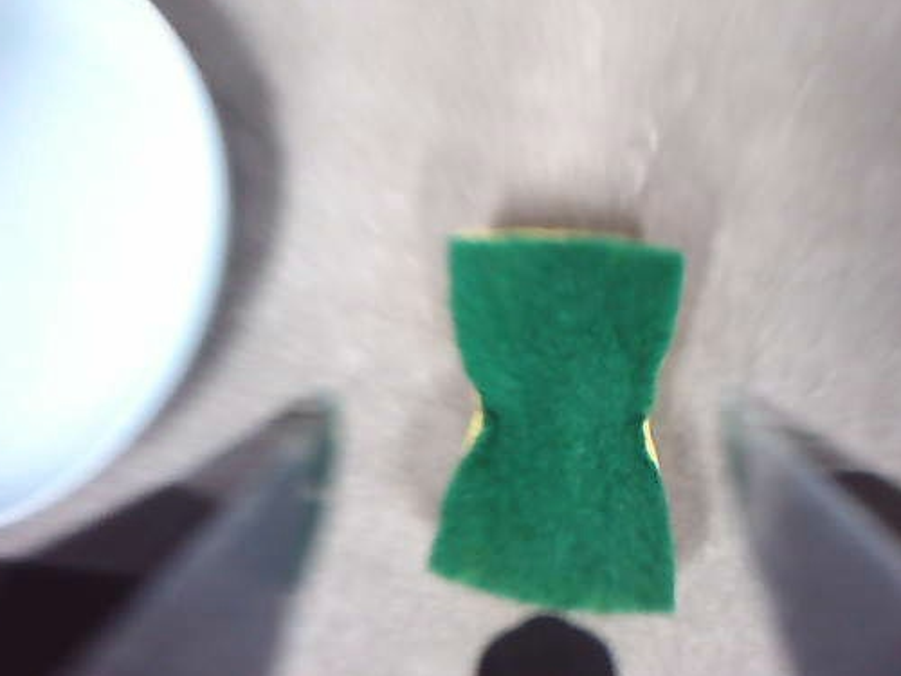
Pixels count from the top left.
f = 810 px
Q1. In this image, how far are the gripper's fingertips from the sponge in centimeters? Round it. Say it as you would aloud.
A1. Nine centimetres

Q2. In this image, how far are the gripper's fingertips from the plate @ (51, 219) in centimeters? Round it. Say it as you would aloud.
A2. Twenty-one centimetres

